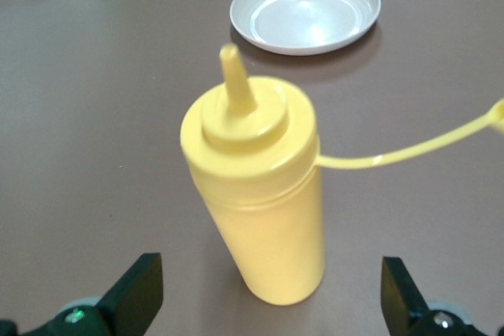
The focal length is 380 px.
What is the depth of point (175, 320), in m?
0.27
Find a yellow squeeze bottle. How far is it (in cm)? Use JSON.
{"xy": [249, 131], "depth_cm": 14.5}
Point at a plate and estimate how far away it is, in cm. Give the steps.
Pixel: (311, 11)
Edge pixels: (230, 11), (379, 11)
Span in pixels = 379 − 230 = 149 px
Real span ≈ 19.6 cm
Distance from the camera = focal length × real span ÷ span in pixels = 380 × 19.6 ÷ 149 = 50.0 cm
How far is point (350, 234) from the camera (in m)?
0.30
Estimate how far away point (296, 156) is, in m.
0.15
